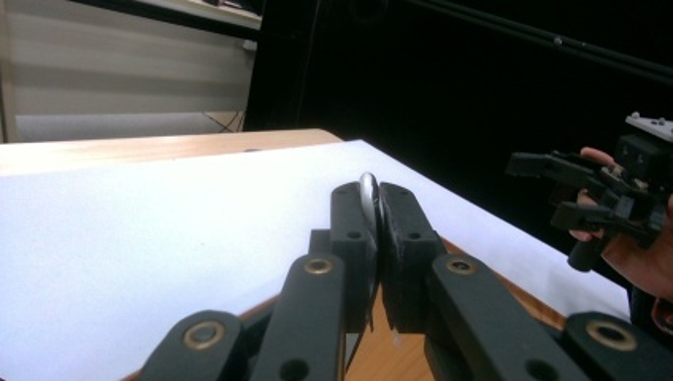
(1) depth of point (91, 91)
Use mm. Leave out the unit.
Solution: 1223
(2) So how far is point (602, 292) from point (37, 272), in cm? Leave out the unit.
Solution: 60.2
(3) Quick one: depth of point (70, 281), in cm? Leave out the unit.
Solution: 22.4
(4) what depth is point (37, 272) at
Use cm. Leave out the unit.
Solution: 22.3
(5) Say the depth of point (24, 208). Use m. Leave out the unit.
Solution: 0.265
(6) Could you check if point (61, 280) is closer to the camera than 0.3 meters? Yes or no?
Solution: Yes
